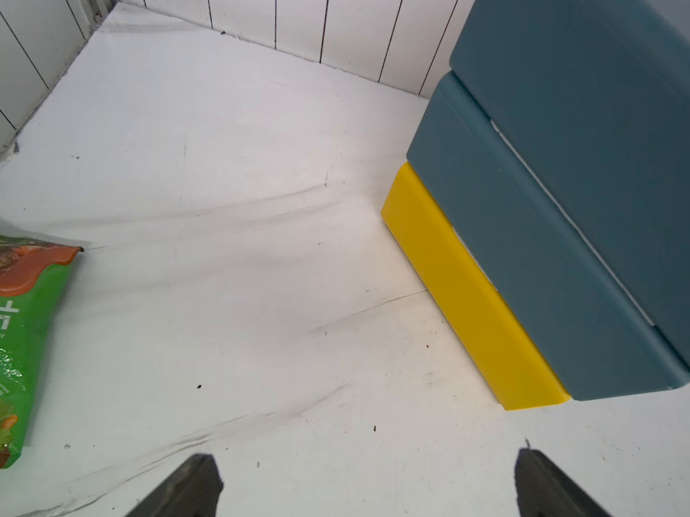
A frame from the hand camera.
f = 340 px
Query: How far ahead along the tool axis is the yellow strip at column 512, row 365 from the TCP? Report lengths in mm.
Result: 128
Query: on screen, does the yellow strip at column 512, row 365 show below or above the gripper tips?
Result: Above.
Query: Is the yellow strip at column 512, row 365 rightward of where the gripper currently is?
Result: Yes.
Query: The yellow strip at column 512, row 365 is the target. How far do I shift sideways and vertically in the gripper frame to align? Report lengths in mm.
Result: right by 116 / down by 79
